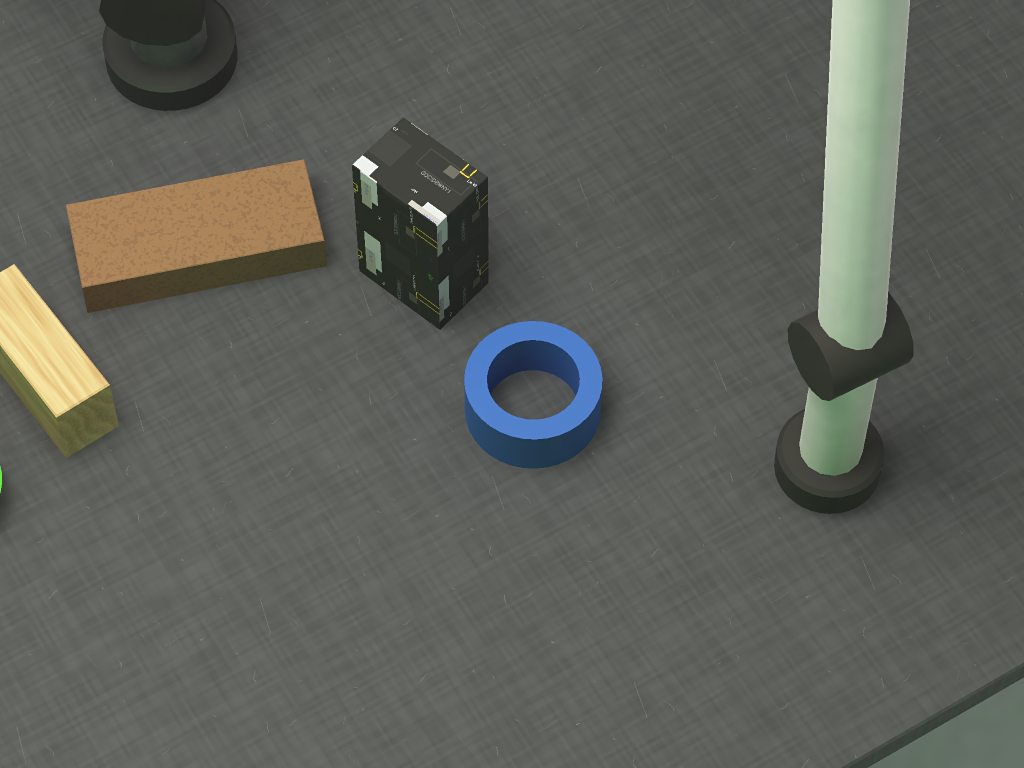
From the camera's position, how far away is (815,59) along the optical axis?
275.3cm

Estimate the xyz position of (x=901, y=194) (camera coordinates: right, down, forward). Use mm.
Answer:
(338, -164, 2679)

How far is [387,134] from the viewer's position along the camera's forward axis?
2515 mm

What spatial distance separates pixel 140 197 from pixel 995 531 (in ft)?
2.52

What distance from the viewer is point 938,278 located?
8.642ft

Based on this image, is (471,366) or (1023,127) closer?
(471,366)

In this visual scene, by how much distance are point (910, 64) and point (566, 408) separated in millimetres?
496

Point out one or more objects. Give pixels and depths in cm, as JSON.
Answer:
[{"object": "block", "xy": [51, 369], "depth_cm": 250.4}]

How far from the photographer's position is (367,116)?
2719mm

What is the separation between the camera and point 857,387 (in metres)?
2.36

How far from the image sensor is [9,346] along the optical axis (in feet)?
8.25

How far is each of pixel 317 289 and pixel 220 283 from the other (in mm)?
82

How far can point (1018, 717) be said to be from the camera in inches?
124.64

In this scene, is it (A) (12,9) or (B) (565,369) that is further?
(A) (12,9)

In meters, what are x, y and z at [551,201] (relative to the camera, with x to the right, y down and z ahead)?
(0.034, -0.158, 2.674)

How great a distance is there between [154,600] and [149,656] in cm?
5.0

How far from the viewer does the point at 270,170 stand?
2639mm

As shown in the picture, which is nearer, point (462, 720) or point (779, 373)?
point (462, 720)
